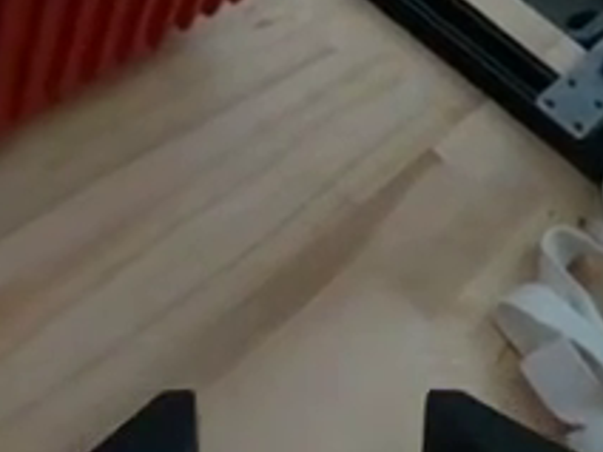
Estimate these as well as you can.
Is it the case that point 567,353 is closer to the camera than point 356,129? Answer: yes
Depth of point 226,339 from the viewer? No need to be exact. Answer in a sentence. Answer: It's 529 millimeters away.
Give the depth of point 376,385 relative to the camera. No need to be exact. Tell me briefly. Answer: Somewhere near 555 millimeters.
What depth would a depth sensor at the camera report for point 38,115? No need to be exact. Tell me briefly. Answer: Somewhere near 579 millimeters.
Report the depth value at point 271,385. No need to be exact. Tell me briefly. Answer: Roughly 522 millimeters.
